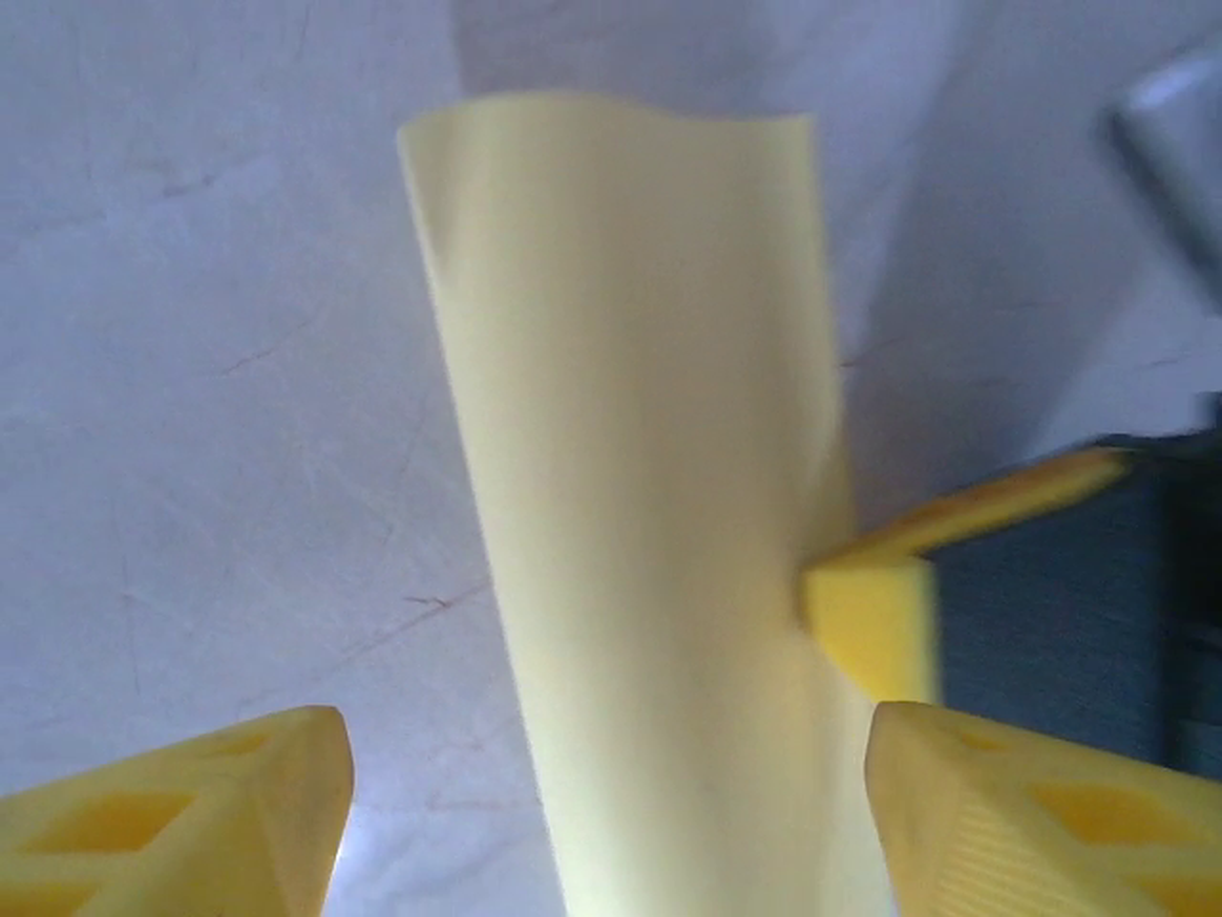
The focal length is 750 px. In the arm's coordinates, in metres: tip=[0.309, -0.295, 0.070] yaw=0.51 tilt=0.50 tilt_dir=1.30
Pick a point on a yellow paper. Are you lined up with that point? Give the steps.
Yellow paper: pixel (625, 253)
Where the gripper would land: (504, 622)
Gap right in the picture: about 0.023 m
Gap up in the picture: about 0.068 m
Picture right, in the arm's axes = (cos(yaw), sin(yaw)) = (cos(0.51), sin(0.51)) = (0.873, 0.488)
Picture up, in the arm's axes = (-sin(yaw), cos(yaw)) = (-0.488, 0.873)
Move = gap right * picture right + gap up * picture up = 0.023 * (0.873, 0.488) + 0.068 * (-0.488, 0.873) = (-0.013, 0.071) m
New position = tip + move = (0.309, -0.295) + (-0.013, 0.071) = (0.296, -0.224) m
Length of the move = sqrt((-0.013)^2 + 0.071^2) = 0.072 m
Lined up (within 0.02 m)? 0.072 >= 0.02, so no
